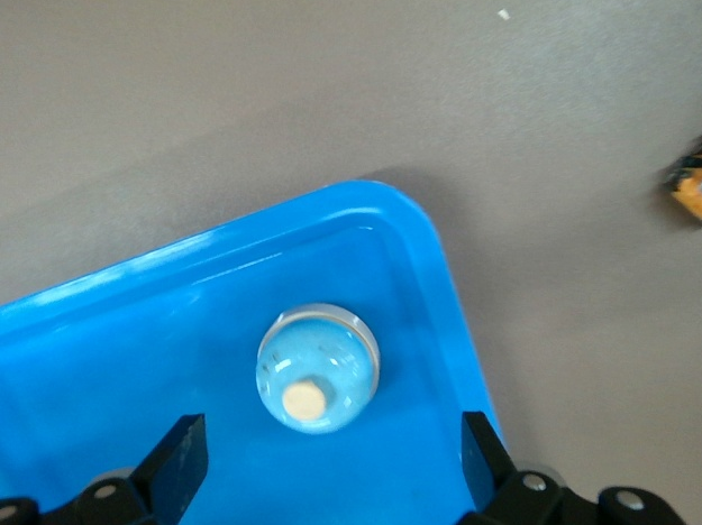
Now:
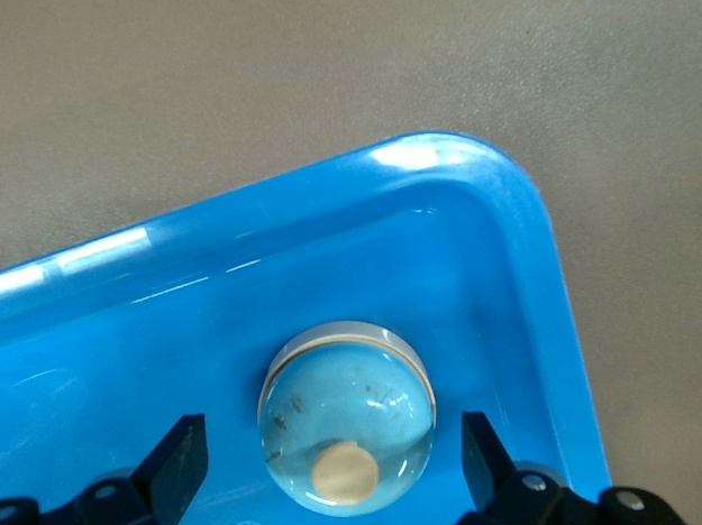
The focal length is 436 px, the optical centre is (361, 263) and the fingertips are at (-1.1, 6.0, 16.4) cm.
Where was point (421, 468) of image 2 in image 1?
[362, 403]
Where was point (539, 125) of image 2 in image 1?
[454, 165]
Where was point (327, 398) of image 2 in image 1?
[294, 354]
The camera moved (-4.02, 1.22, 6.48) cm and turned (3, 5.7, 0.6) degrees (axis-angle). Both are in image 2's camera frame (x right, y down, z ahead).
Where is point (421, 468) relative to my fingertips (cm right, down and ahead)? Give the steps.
Match in image 1: (362, 403)
Lens distortion: small
Without the rotation = (362, 403) rotated by (-3, -5.7, -0.6) degrees = (320, 430)
Parallax in x = 320 - 421 = -101 px
Pixels from centre = 320 - 361 = -41 px
Depth = (focal length × move right - pixels from centre × move ahead) / parallax = (436 × (-4.02) - (-41) × 6.48) / (-101) = (-1752.72 - (-265.68)) / (-101) = -1487.04 / (-101) = 14.7 cm
Right of the camera = (x - centre x) × depth / focal length = (421 - 361) × 14.7 / 436 = 2.0 cm
Down from the camera = (y - centre y) × depth / focal length = (468 - 263) × 14.7 / 436 = 6.9 cm
Offset = (right, down, depth) - fingertips = (2.0, 6.9, 14.7) - (-1.1, 6.0, 16.4) = (3.1, 0.9, -1.7) cm
Between the fingers? maybe
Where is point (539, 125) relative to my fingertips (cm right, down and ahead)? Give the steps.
Match in image 1: (454, 165)
Lens distortion: small
Without the rotation = (454, 165) rotated by (-3, -5.7, -0.6) degrees = (408, 189)
Parallax in x = 408 - 539 = -131 px
Pixels from centre = 408 - 361 = 47 px
Depth = (focal length × move right - pixels from centre × move ahead) / parallax = (436 × (-4.02) - 47 × 6.48) / (-131) = (-1752.72 - 304.56) / (-131) = -2057.28 / (-131) = 15.7 cm
Right of the camera = (x - centre x) × depth / focal length = (539 - 361) × 15.7 / 436 = 6.4 cm
Down from the camera = (y - centre y) × depth / focal length = (125 - 263) × 15.7 / 436 = -5.0 cm
Offset = (right, down, depth) - fingertips = (6.4, -5.0, 15.7) - (-1.1, 6.0, 16.4) = (7.5, -11.0, -0.7) cm
Between the fingers? no
